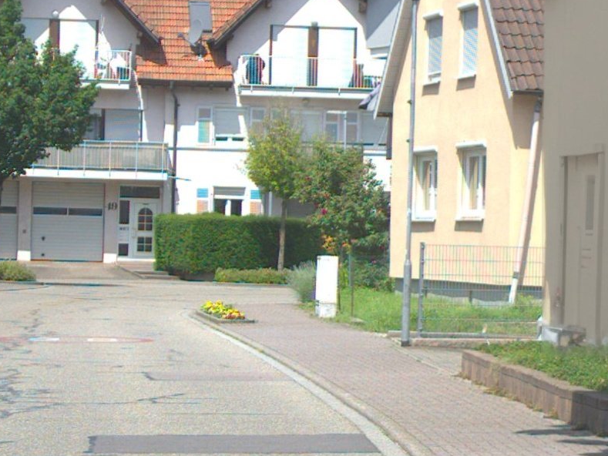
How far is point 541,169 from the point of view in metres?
48.7

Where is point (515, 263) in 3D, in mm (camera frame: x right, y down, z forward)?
(3974, 664, 49840)

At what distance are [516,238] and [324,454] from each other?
31.6 m

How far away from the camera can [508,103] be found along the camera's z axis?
50431 mm

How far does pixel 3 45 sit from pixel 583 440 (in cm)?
5434

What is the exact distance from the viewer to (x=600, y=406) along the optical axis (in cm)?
2060

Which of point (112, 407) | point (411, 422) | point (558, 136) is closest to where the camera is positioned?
point (411, 422)

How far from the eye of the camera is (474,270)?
52447mm

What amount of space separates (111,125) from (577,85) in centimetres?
2609

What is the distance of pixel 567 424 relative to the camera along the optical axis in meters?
21.1

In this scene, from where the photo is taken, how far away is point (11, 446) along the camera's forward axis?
19.0 meters

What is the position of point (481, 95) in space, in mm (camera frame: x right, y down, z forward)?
(3503, -2589, 52485)

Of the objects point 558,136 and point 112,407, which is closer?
point 112,407

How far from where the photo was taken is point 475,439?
65.1 ft

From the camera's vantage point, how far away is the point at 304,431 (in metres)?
20.7

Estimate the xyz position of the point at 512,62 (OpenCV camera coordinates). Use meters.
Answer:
(3.96, -3.13, 50.48)

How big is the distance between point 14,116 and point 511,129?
77.2ft

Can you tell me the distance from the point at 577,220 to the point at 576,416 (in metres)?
27.4

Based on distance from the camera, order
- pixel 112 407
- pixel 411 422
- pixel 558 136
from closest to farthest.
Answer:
pixel 411 422 → pixel 112 407 → pixel 558 136

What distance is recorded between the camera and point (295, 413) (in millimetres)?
23163

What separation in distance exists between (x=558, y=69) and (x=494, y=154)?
378 cm

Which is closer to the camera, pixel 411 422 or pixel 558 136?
pixel 411 422
